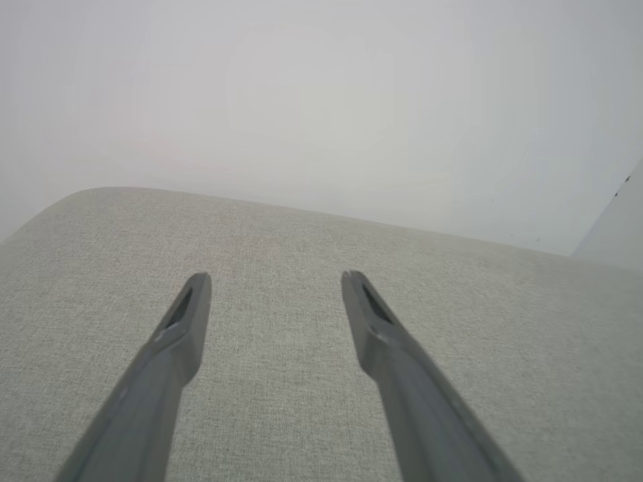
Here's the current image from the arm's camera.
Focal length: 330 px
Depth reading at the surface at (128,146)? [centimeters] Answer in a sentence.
The depth is 57.1 centimetres.
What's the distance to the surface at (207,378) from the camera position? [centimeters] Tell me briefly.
Estimated at 22.0 centimetres.
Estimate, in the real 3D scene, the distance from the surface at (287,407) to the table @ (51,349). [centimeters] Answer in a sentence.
I'd say 17.1 centimetres.
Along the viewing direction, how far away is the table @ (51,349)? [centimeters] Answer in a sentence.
The table @ (51,349) sits about 20.9 centimetres away.
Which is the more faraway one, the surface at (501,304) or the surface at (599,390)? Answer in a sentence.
The surface at (501,304) is the farther one.
